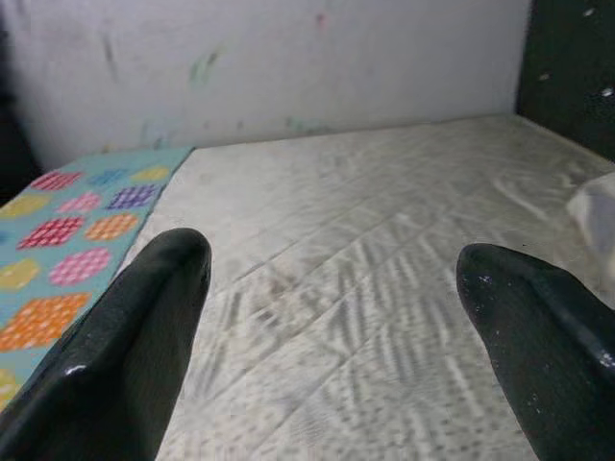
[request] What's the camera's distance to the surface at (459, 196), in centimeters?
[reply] approx. 97.0 centimeters
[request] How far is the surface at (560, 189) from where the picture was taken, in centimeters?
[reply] approx. 95.7 centimeters
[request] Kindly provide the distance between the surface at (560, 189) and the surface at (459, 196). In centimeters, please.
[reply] approx. 24.7 centimeters
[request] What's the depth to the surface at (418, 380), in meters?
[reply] approx. 0.535 meters
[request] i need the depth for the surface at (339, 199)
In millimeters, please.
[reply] approx. 1018 millimeters
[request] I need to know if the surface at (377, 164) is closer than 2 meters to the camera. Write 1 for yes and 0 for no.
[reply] 1
